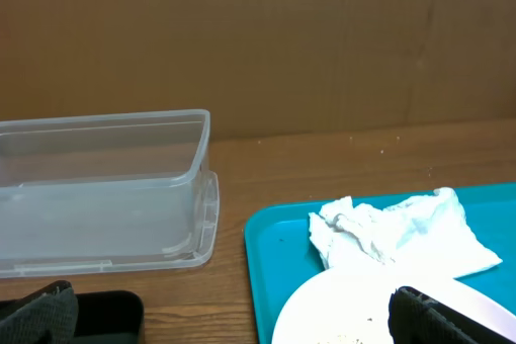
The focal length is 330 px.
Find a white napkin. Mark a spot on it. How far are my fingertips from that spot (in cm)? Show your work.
Where the fingertips would meet: pixel (232, 299), depth ~ 9.5 cm
White napkin: pixel (412, 237), depth ~ 31.8 cm
Ahead = object depth - fingertip depth = 31.8 - 9.5 = 22.3 cm
Right of the fingertips ~ 17.3 cm
Down from the fingertips ~ 1.9 cm
Distance = sqrt(ahead**2 + right**2 + down**2) = sqrt(22.3**2 + 17.3**2 + 1.9**2) = 28.3 cm
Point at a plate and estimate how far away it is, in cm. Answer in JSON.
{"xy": [336, 310], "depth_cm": 26.2}
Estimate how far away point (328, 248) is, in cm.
31.5
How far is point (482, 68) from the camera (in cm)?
56.2
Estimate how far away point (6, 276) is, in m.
0.34
